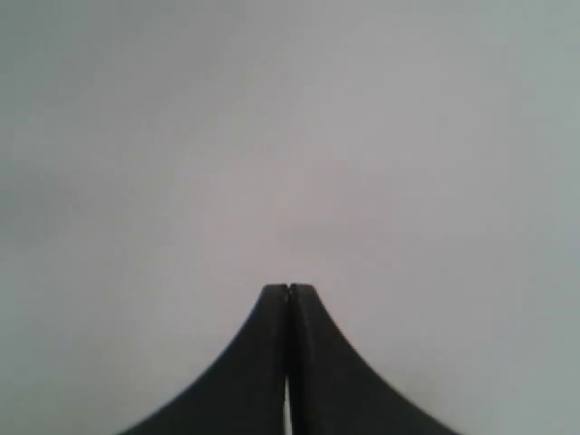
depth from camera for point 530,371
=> 0.439 meters
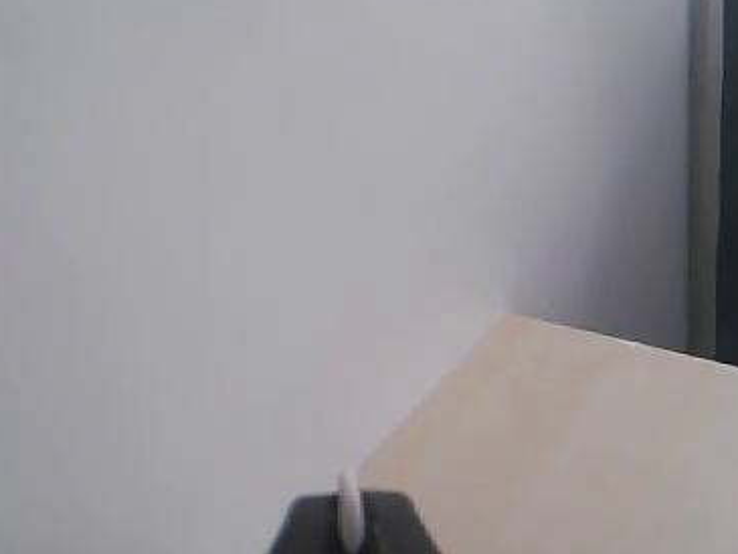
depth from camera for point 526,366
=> 1.073 meters
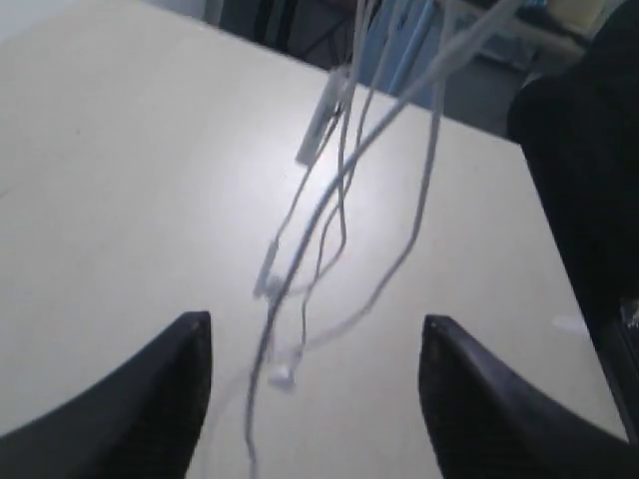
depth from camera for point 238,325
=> 0.375 meters
